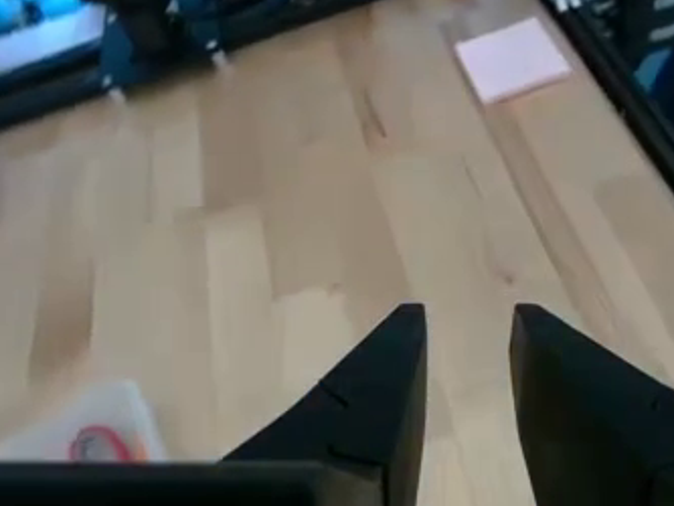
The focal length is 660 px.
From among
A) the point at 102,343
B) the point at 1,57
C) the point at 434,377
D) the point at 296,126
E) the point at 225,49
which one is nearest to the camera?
the point at 434,377

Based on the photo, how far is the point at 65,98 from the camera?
681 mm

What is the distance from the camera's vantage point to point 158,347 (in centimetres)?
48.2

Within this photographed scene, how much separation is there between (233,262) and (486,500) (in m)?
0.254

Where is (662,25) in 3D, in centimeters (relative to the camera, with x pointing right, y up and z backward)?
(37.4, 26.2, -70.7)

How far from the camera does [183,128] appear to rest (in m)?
0.617

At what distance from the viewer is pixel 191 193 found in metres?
0.563

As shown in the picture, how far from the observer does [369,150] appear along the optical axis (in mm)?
532

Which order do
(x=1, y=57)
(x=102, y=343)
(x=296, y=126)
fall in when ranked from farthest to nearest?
1. (x=1, y=57)
2. (x=296, y=126)
3. (x=102, y=343)

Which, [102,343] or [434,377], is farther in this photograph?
[102,343]

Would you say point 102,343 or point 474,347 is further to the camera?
point 102,343

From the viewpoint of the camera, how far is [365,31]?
625 mm

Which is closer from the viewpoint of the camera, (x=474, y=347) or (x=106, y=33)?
(x=474, y=347)

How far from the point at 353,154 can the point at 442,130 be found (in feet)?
0.247

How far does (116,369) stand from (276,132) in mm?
233

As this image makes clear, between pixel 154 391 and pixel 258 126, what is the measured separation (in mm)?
249

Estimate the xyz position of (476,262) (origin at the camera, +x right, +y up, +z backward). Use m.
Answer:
(0.096, -0.006, -0.443)

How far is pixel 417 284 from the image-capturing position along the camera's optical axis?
44.8 centimetres

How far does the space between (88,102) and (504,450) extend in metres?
0.537

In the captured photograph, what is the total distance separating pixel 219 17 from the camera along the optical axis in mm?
667

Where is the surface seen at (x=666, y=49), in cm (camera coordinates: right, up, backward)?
(39.3, 24.3, -73.5)

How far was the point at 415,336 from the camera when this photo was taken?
0.092 metres

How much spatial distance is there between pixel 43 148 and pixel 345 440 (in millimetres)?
669
